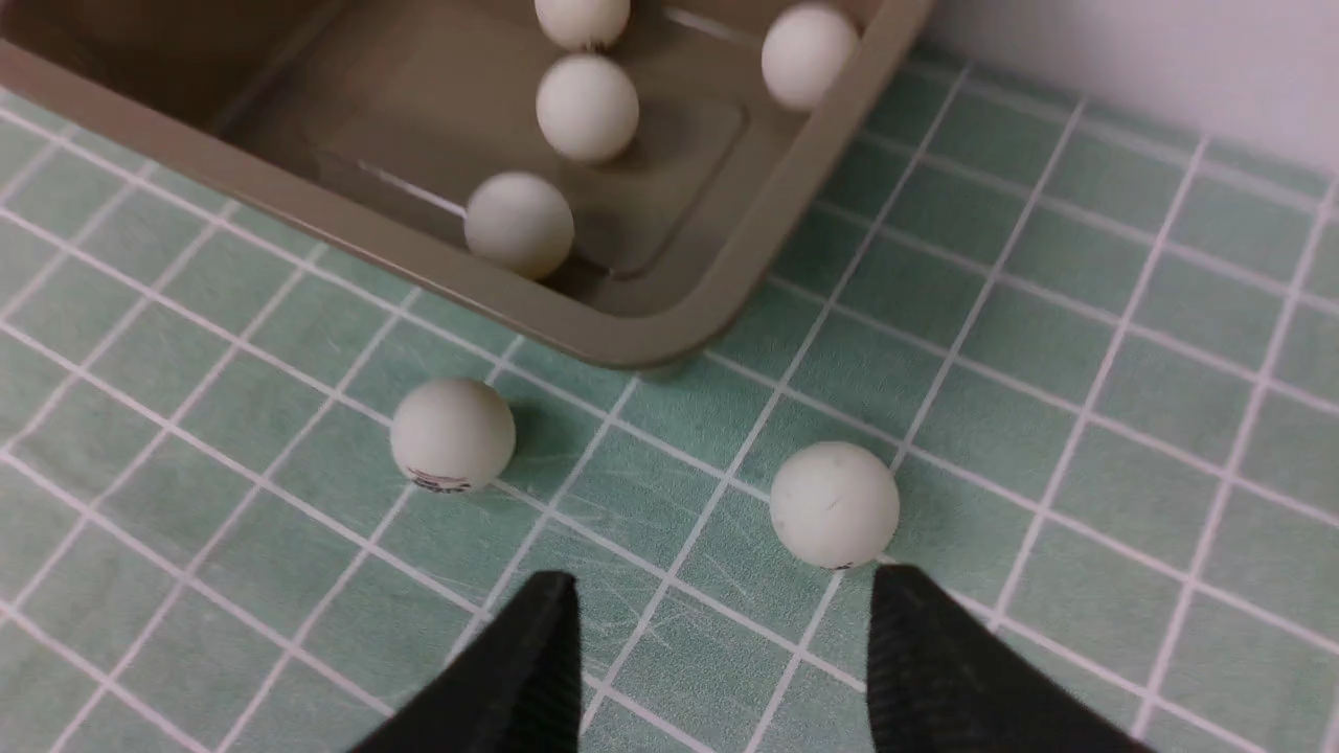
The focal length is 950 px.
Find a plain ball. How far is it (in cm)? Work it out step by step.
Pixel: (835, 505)
Endpoints: (771, 484), (895, 525)
Size in the image = √((895 - 771)² + (525 - 484)²) = 131 px
True size ≈ 3.6 cm
Distance = focal length × true size / size in the image = 950 × 3.6 / 131 = 26.1 cm
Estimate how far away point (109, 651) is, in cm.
29.9
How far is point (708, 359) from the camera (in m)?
0.316
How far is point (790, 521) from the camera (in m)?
0.267
